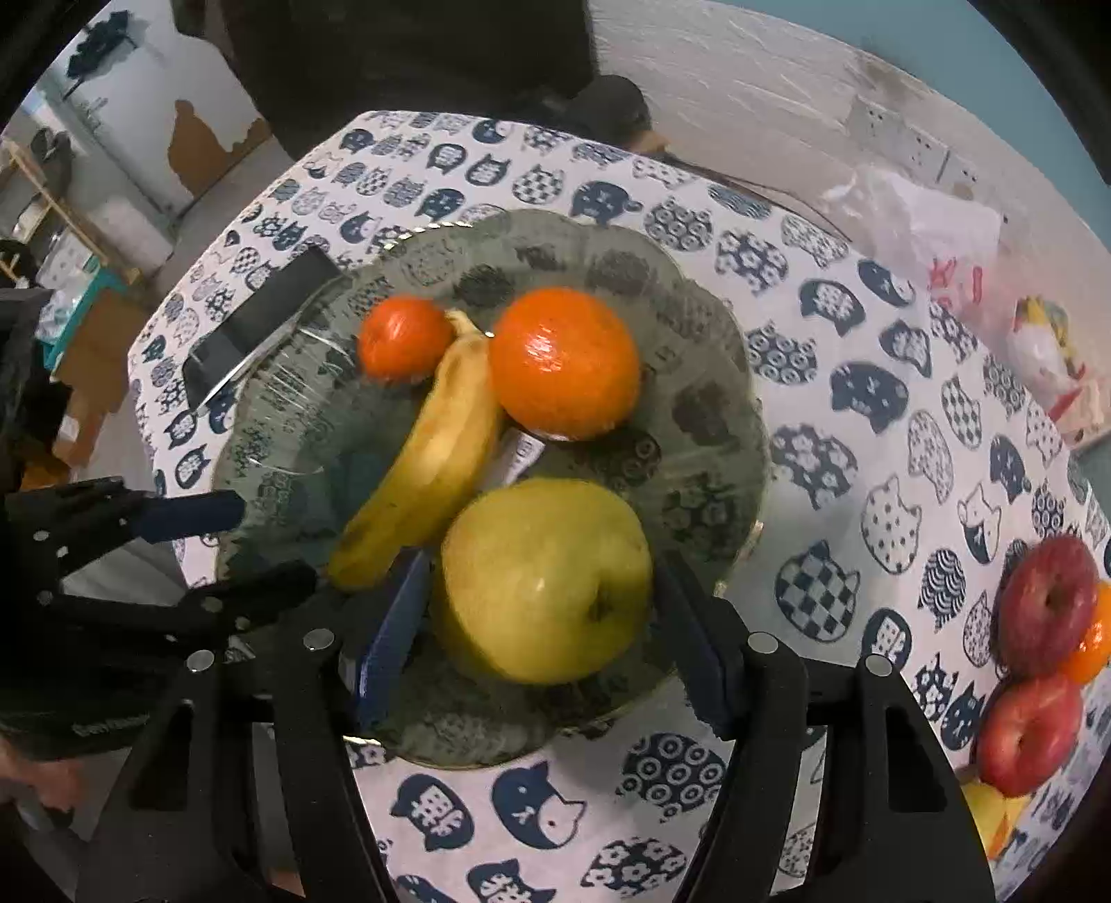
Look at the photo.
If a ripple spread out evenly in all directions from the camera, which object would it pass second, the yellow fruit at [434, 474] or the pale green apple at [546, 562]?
the yellow fruit

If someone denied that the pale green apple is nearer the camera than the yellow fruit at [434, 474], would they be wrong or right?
wrong

